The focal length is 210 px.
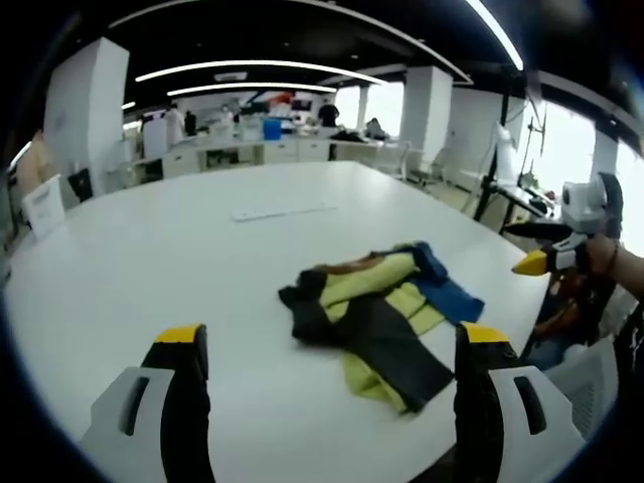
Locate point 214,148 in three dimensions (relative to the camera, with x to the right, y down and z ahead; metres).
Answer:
(-1.167, -0.905, 1.809)

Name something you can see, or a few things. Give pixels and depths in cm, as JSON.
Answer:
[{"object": "white table", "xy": [151, 262], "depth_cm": 31.3}]

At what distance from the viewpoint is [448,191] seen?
3920 mm

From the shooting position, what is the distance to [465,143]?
3.755 metres

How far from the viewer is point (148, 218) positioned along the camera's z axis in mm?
457

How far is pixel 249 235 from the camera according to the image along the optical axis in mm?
434

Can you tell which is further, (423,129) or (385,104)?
(385,104)

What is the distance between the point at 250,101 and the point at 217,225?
6277 millimetres

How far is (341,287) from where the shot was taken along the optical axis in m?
0.294

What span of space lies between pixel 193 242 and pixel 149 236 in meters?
0.150

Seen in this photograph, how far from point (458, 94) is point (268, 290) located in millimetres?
5580

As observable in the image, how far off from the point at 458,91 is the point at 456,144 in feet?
4.538

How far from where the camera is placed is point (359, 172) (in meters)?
1.019

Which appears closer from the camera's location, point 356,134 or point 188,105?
point 356,134

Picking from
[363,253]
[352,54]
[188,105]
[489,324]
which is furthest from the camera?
[188,105]

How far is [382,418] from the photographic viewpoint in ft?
0.508

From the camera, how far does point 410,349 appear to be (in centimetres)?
21.7

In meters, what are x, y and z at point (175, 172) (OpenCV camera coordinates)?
(-1.598, -0.674, 1.718)
